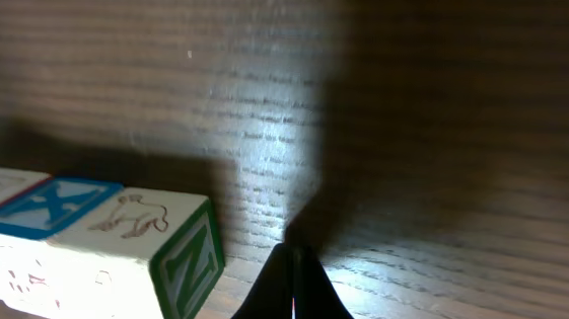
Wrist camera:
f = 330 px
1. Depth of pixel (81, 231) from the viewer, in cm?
Around 8.5cm.
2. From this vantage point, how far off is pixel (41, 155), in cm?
About 11.2cm.
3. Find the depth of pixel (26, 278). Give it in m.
0.091m, roughly.
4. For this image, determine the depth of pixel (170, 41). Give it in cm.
It's about 8.0cm away.
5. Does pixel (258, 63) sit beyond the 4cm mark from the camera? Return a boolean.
true
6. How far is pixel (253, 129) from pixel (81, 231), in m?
Somewhere around 0.052m.
